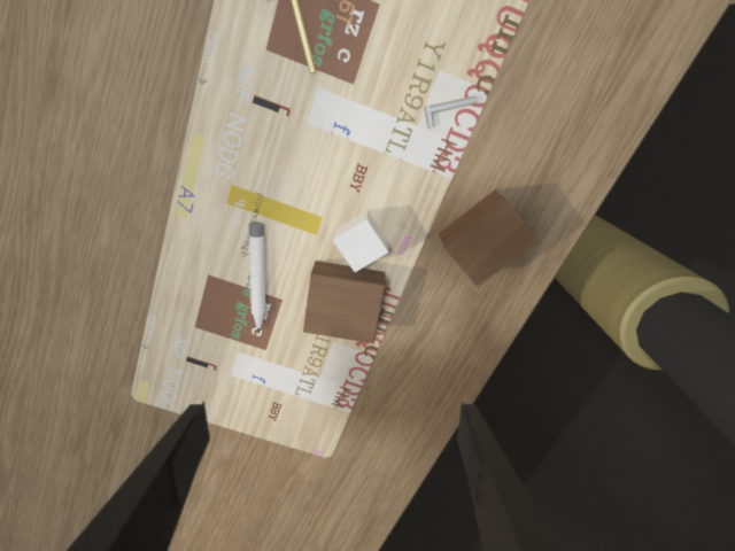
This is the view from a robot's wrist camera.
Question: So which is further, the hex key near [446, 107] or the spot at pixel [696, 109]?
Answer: spot at pixel [696, 109]

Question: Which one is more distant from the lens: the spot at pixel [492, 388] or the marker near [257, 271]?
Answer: spot at pixel [492, 388]

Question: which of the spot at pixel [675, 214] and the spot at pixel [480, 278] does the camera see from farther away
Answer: spot at pixel [675, 214]

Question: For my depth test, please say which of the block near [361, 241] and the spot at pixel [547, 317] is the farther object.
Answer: spot at pixel [547, 317]

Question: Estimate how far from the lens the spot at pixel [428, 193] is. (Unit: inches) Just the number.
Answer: 15.0

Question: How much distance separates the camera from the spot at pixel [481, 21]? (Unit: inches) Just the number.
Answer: 13.1

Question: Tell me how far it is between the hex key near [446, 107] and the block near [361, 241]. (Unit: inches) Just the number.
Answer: 4.7

